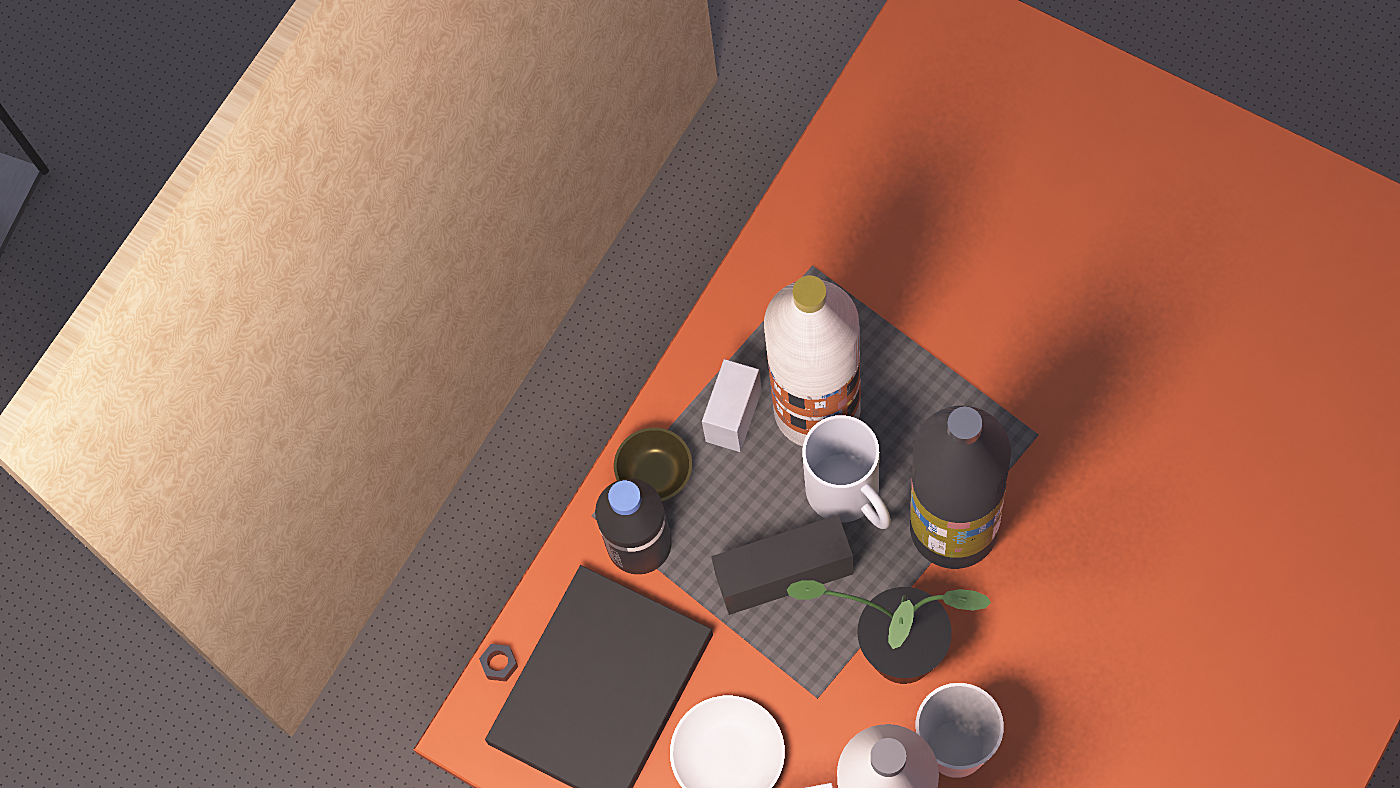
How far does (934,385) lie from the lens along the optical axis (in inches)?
98.98

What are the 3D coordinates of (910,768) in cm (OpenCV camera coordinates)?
(17.8, 31.7, 210.6)

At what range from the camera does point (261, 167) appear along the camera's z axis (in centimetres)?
221.5

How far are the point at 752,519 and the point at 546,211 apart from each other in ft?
2.095

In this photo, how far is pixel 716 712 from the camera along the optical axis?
7.896ft

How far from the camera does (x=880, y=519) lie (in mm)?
2395

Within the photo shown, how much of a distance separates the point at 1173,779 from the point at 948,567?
29.5cm

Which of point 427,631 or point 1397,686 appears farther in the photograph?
point 427,631

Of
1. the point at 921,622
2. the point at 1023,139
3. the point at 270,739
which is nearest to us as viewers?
the point at 921,622

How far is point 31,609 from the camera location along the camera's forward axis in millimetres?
3140

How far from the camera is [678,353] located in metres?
2.547

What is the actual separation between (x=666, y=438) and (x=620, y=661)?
0.767ft

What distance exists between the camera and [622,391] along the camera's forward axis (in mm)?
3187

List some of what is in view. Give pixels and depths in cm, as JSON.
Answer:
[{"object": "box", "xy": [732, 405], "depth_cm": 245.2}, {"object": "bottle", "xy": [633, 526], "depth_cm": 235.3}]

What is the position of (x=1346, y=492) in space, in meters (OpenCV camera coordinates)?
(0.637, 0.097, 2.450)

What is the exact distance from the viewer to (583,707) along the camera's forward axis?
94.54 inches

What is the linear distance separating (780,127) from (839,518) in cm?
101.3

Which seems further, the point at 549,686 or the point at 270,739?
the point at 270,739
